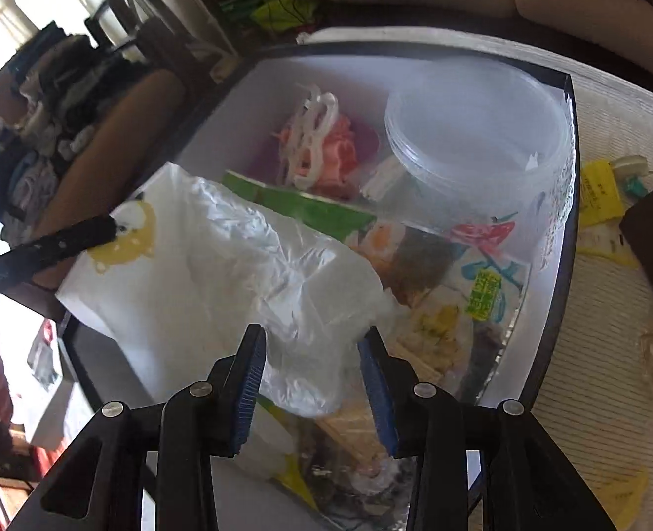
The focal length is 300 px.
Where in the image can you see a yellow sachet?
(600, 193)

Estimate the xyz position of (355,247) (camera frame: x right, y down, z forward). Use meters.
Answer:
(0.019, -0.012, 0.202)

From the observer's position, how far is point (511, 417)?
0.215 ft

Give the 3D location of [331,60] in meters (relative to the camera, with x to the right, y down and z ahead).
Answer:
(0.006, -0.166, 0.208)

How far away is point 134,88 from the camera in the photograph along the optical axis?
0.615m

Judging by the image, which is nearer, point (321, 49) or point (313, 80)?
point (321, 49)

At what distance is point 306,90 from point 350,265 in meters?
0.201

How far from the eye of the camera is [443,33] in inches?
12.11

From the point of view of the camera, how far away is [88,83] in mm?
536

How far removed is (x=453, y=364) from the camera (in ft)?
0.528

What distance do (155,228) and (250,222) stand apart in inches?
2.53

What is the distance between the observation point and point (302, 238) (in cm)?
14.7

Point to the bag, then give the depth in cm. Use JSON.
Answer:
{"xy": [238, 279], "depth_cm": 16.0}

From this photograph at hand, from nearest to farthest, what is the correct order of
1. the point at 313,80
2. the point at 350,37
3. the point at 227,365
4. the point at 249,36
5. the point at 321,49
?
the point at 227,365
the point at 321,49
the point at 313,80
the point at 350,37
the point at 249,36

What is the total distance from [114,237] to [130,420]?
13.4cm

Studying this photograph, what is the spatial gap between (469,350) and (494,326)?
0.020 metres

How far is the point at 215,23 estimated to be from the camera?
84.4 cm

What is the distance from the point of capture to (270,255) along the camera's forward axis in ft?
0.500

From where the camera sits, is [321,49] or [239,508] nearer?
[239,508]
